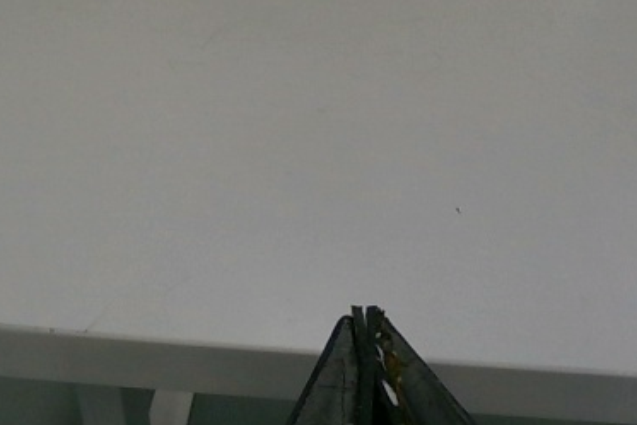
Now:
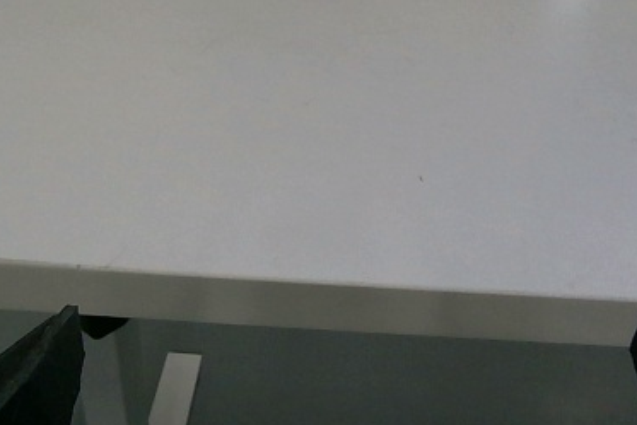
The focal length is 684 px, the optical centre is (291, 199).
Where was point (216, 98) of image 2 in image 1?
[220, 103]
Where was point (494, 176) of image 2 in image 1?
[540, 207]
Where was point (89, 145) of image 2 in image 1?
[74, 164]
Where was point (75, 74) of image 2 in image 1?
[62, 72]
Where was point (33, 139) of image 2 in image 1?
[10, 155]
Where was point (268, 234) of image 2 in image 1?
[280, 287]
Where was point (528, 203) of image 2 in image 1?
[582, 244]
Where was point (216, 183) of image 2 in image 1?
[218, 216]
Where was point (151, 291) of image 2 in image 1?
[140, 359]
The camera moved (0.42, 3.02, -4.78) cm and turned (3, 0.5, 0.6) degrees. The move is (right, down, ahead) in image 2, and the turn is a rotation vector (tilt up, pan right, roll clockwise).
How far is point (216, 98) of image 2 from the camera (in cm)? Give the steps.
Same point in image 1: (220, 103)
Lens distortion: small
With the camera's turn undone = (220, 103) rotated by (-3, -0.5, -0.6) degrees = (214, 140)
Disparity in y = 140 − 98 = 42 px
Pixels from centre = 140 − 199 = -59 px
Depth = (focal length × move down − pixels from centre × move ahead) / disparity = (684 × 3.02 − (-59) × (-4.78)) / 42 = (2065.68 − 282.02) / 42 = 1783.66 / 42 = 42.5 cm
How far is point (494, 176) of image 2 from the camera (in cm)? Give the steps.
Same point in image 1: (540, 207)
Lens distortion: small
With the camera's turn undone = (540, 207) rotated by (-3, -0.5, -0.6) degrees = (534, 240)
Disparity in y = 240 − 176 = 64 px
Pixels from centre = 240 − 199 = 41 px
Depth = (focal length × move down − pixels from centre × move ahead) / disparity = (684 × 3.02 − 41 × (-4.78)) / 64 = (2065.68 − (-195.98)) / 64 = 2261.66 / 64 = 35.3 cm
